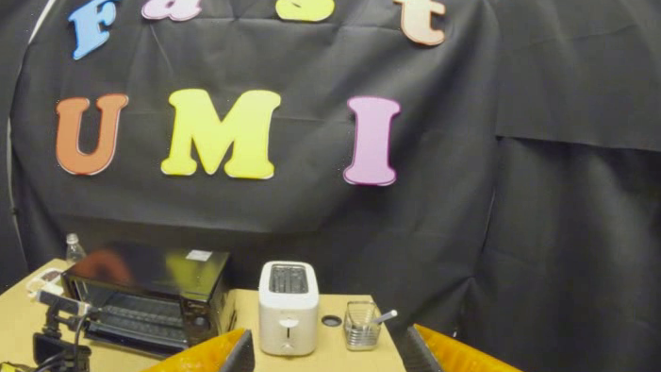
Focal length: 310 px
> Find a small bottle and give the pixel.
[74, 246]
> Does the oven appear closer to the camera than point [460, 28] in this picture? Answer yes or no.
Yes
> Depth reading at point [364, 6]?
Approximately 84.5 cm
